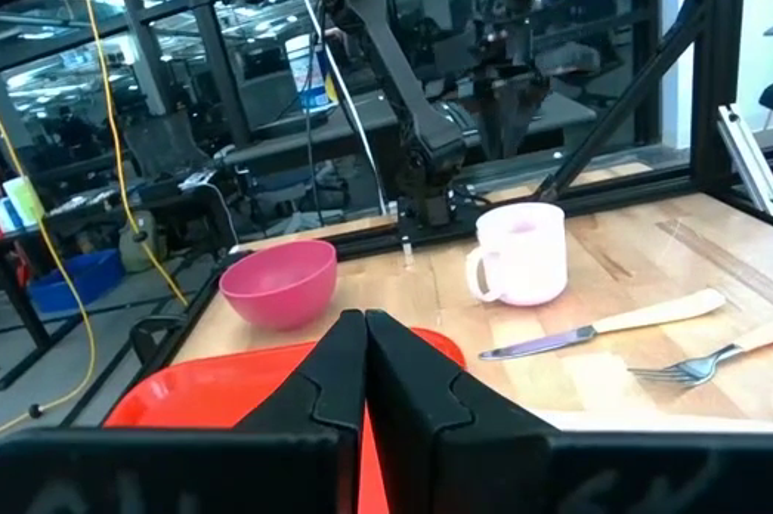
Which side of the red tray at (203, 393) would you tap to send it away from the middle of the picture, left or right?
right
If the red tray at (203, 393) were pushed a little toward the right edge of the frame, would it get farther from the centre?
no
